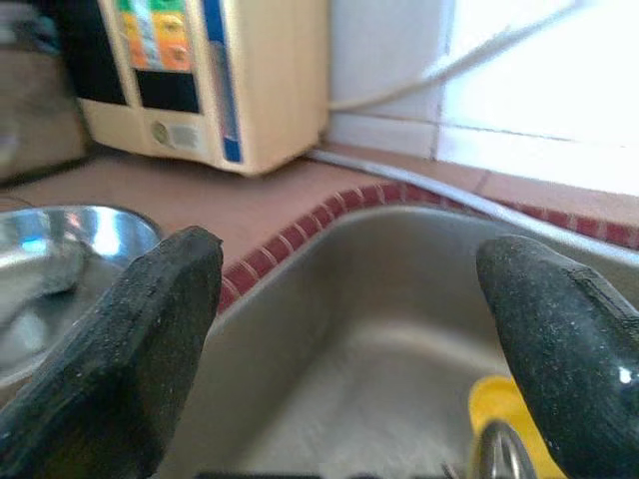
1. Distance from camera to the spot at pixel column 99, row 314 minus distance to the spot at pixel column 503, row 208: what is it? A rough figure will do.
around -0.25 metres
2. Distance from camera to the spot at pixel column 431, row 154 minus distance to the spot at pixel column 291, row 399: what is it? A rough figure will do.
around 0.09 metres
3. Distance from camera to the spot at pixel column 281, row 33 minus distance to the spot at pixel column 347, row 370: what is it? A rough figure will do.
around -0.06 metres
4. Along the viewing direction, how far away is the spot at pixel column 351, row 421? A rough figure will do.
around 0.33 metres
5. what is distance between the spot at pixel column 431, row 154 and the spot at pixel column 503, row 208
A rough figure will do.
around 0.12 metres
